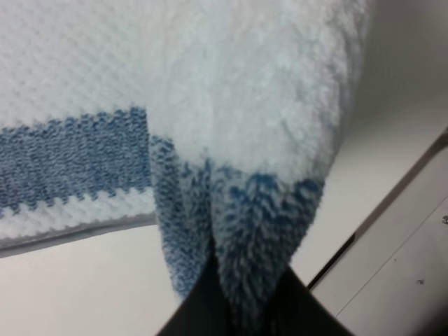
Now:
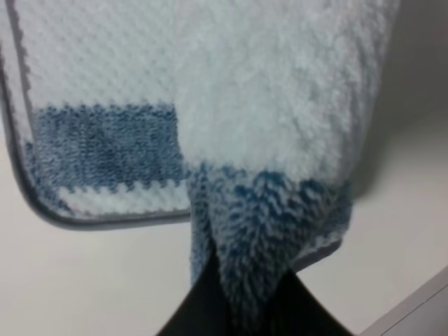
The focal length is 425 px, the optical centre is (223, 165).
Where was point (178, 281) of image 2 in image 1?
[88, 299]
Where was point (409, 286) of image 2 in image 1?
[308, 271]
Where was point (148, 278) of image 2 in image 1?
[57, 300]
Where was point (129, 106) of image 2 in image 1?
[7, 130]
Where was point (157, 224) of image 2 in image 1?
[56, 244]
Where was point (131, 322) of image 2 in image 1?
out of view
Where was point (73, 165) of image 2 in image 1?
out of view
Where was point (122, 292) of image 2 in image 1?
[33, 317]
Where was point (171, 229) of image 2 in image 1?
[72, 248]
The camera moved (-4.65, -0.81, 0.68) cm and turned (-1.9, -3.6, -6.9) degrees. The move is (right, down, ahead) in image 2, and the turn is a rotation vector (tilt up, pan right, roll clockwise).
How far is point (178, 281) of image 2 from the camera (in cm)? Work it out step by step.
In image 1: (88, 299)
Lens distortion: small
With the camera's turn undone = (88, 299) rotated by (1.9, 3.6, 6.9) degrees = (104, 266)
Shift in x = 104 - 178 = -74 px
Pixels from centre = 104 - 223 = -119 px
Depth = (focal length * move right - pixels from centre * move ahead) / shift = (425 * (-4.65) - (-119) * 0.68) / (-74) = (-1976.25 - (-80.92)) / (-74) = -1895.33 / (-74) = 25.6 cm
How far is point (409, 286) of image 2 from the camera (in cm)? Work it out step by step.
In image 1: (308, 271)
Lens distortion: small
With the camera's turn undone = (308, 271) rotated by (1.9, 3.6, 6.9) degrees = (323, 269)
Shift in x = 323 - 409 = -86 px
Pixels from centre = 323 - 223 = 100 px
Depth = (focal length * move right - pixels from centre * move ahead) / shift = (425 * (-4.65) - 100 * 0.68) / (-86) = (-1976.25 - 68) / (-86) = -2044.25 / (-86) = 23.8 cm
